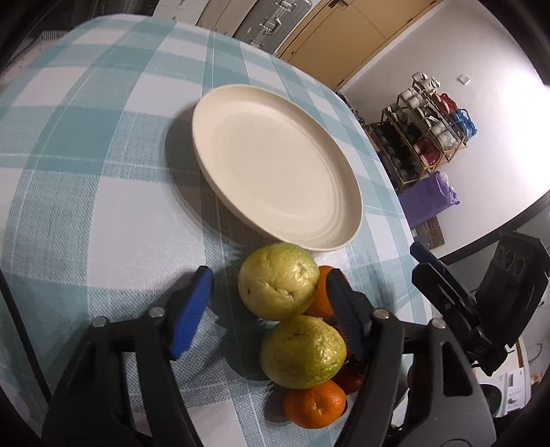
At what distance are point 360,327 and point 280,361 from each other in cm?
5.5

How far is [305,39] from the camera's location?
5.250 ft

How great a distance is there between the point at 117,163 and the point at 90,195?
0.034 m

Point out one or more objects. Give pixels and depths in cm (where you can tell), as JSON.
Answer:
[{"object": "bench", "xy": [86, 172]}, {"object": "empty plate", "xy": [343, 219], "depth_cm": 24.0}]

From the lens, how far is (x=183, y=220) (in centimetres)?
14.1

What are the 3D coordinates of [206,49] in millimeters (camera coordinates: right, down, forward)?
(-112, -298, 277)

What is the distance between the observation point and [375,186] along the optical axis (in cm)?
37.9

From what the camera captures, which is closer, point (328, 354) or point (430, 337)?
point (430, 337)

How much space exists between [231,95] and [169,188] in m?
0.131

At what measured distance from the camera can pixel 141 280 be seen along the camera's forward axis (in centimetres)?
10.8

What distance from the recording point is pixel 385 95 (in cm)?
178.0

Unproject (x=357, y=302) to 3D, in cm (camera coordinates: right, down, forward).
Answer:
(4.0, 3.9, 8.4)

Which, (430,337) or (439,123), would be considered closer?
(430,337)

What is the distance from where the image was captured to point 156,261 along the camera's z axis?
4.66 inches

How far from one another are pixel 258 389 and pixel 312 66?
2.610 meters

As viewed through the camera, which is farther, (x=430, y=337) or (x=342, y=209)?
(x=342, y=209)

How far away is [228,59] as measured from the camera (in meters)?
0.296

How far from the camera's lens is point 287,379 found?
95 mm
